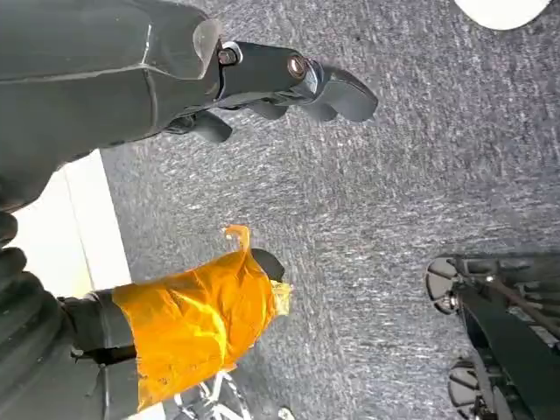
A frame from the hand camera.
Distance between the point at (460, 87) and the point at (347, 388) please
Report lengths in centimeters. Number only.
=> 57.0
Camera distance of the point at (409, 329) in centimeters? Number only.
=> 61.7
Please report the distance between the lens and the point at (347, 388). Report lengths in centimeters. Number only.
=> 72.4
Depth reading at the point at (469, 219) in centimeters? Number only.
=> 52.7
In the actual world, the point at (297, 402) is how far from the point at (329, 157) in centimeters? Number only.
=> 54.3
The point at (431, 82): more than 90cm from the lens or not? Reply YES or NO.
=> NO
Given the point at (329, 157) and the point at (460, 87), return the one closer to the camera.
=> point at (460, 87)
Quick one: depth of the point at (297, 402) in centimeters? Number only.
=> 81.9
